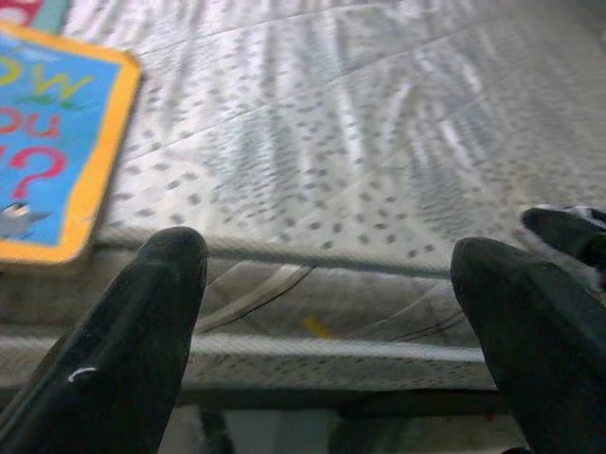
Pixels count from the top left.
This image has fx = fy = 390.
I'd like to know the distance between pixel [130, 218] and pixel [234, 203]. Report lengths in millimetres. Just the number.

62

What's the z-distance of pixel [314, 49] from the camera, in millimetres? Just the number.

391

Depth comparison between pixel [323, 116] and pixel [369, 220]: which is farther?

pixel [323, 116]

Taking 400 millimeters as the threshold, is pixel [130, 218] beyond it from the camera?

No.

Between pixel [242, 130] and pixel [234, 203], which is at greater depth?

pixel [242, 130]

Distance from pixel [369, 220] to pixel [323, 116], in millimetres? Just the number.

109

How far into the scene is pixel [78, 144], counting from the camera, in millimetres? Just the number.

221

